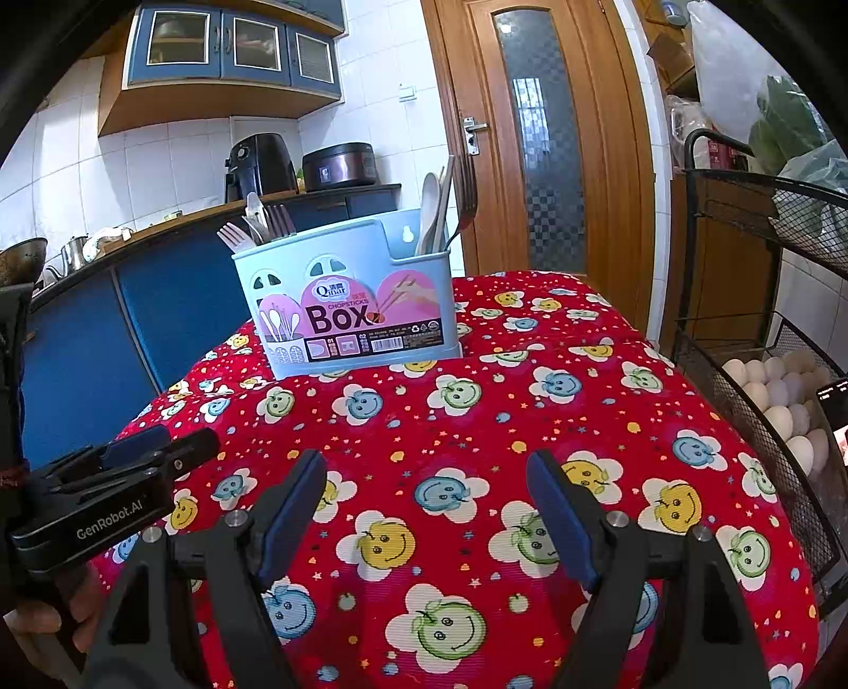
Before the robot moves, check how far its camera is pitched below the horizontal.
26°
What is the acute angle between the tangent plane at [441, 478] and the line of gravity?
90°
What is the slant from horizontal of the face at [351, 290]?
88°
